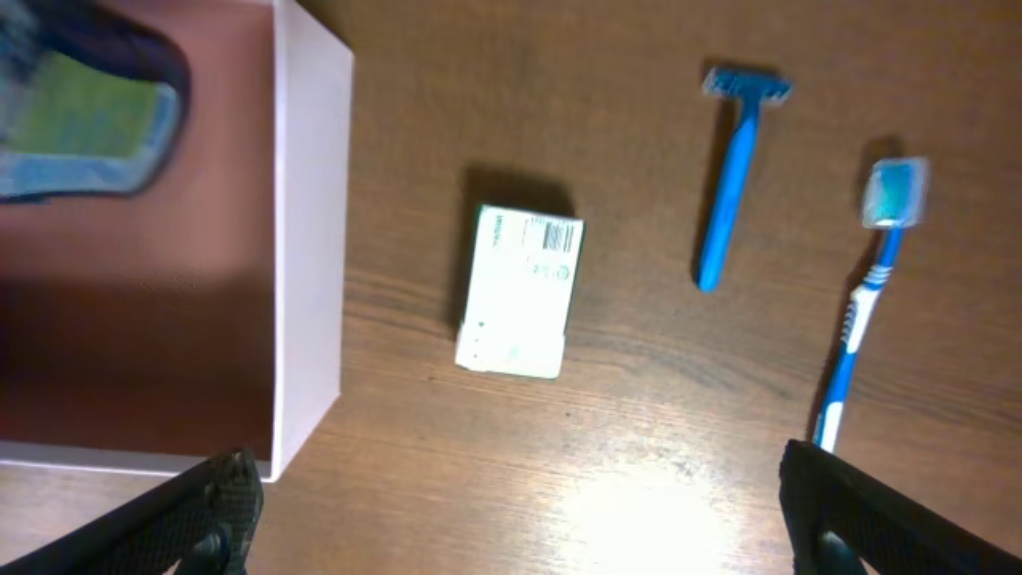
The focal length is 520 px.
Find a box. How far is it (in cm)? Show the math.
Location: (527, 249)
Edges: (506, 372), (532, 213)
Span in the image = √((532 - 506)² + (372 - 213)²) = 161 px
Actual span ≈ 8.4 cm
Depth = focal length · actual span / span in the image = 520 · 8.4 / 161 = 27.1 cm
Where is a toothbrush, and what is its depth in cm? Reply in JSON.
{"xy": [896, 190], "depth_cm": 27.4}
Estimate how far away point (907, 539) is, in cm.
6.5
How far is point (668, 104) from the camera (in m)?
0.28
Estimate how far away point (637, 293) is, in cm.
29.6
